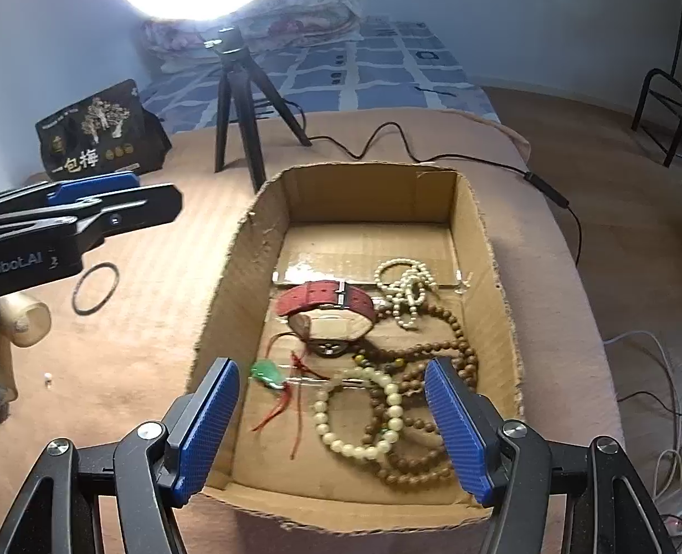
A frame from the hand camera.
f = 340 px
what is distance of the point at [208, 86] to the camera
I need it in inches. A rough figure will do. Close to 28 in.
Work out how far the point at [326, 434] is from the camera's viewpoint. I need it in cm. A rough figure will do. Its depth is about 20 cm.
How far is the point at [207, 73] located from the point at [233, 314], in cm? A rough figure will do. Roughly 92 cm in a straight line.
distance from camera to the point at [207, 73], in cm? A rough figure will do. Its depth is about 82 cm.
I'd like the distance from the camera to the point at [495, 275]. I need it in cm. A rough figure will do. Its depth is about 20 cm.
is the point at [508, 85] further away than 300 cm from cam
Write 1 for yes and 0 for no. 0
